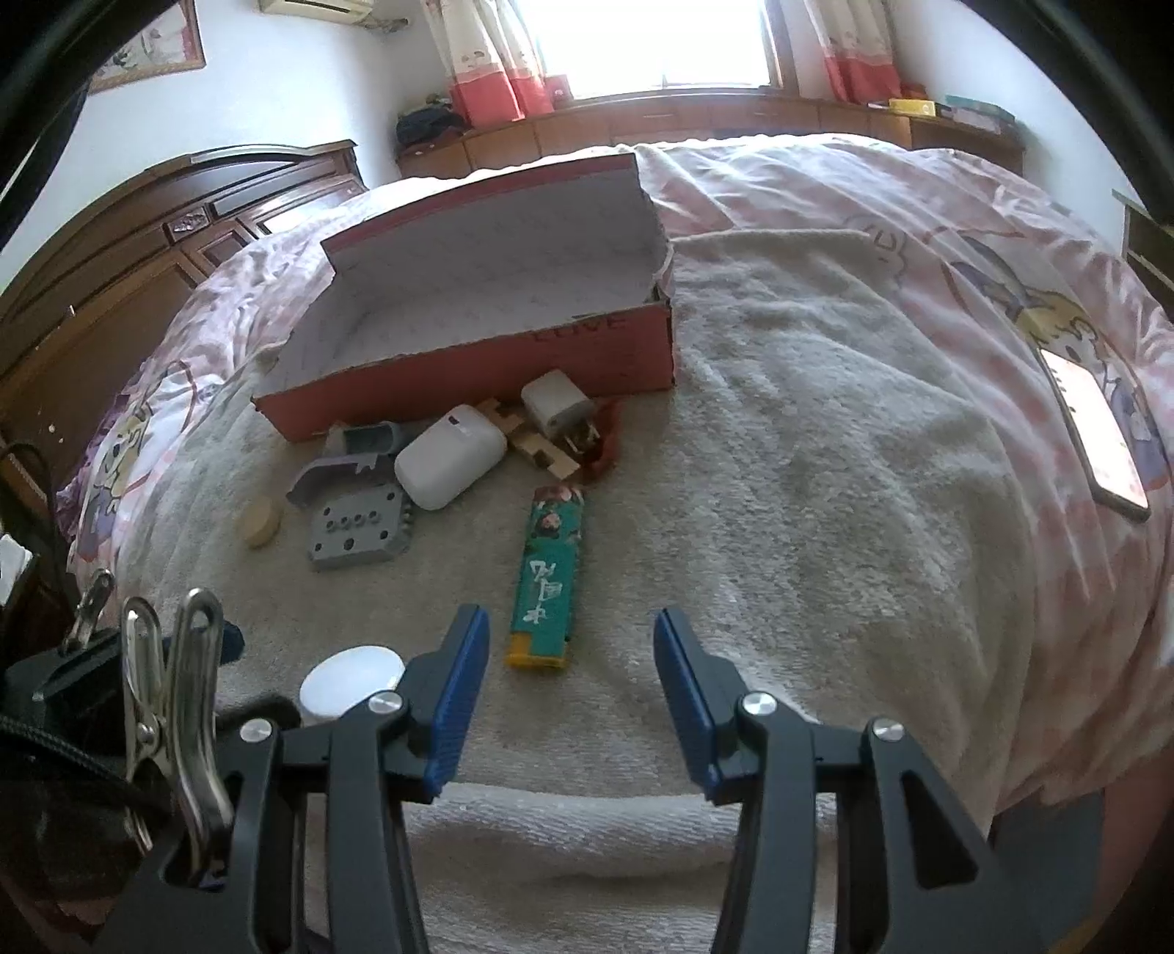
Query: the white case at x=462, y=445 how wide
Give it in mm. Roughly is fine. Number only.
Result: 52
Query: What would you say the width of the white plug at x=556, y=405 is? Give it in mm. Roughly is fine. Number only.
Result: 26
Query: In this picture, how far from the camera is the white case at x=462, y=445? Give it in mm. Roughly is fine. Number only.
Result: 209
Query: Distance from the white case at x=462, y=445 to the white plug at x=556, y=405? Give it in mm. Roughly is fine. Number only.
Result: 49
